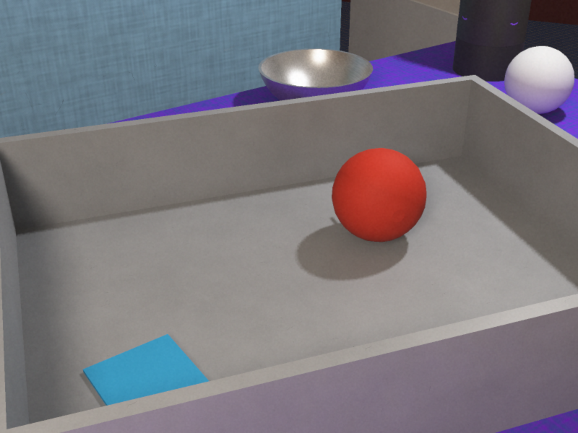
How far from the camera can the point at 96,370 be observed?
43.1cm

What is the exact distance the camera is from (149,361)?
1.436 feet

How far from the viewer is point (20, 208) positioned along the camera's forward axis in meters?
0.559

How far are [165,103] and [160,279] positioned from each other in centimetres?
62.4

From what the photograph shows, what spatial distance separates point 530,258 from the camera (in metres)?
0.533

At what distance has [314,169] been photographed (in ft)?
2.065

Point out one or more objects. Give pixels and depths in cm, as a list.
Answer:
- tile (144,372): 43.0 cm

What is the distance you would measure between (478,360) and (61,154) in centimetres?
33.8

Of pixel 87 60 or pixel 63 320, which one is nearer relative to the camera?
pixel 63 320

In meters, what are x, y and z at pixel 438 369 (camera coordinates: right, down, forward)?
(0.071, 0.073, 0.357)

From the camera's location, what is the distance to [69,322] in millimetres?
472

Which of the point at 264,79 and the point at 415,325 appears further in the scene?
the point at 264,79

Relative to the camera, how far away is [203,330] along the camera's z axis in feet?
1.525

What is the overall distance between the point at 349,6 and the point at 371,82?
3.179 meters

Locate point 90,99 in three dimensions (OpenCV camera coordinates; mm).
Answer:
(-271, -159, 1025)

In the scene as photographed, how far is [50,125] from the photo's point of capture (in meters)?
1.010

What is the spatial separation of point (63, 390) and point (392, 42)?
2552 mm
